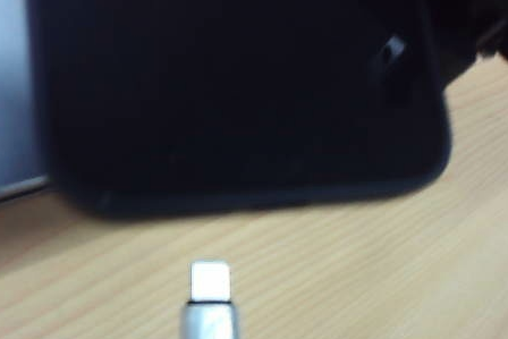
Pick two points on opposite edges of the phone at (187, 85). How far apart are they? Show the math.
Real size ≈ 7.7 cm
Edge pixels: (35, 94), (435, 71)
Size in pixels = √((435 - 35)² + (94 - 71)²) = 401 px
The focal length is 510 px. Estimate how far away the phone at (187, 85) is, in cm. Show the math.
Distance = focal length × real size / size in pixels = 510 × 7.7 / 401 = 9.8 cm
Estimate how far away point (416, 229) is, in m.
0.287
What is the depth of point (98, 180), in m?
0.078
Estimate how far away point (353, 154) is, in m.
0.097
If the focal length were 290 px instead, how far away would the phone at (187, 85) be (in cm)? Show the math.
Distance = focal length × real size / size in pixels = 290 × 7.7 / 401 = 5.6 cm
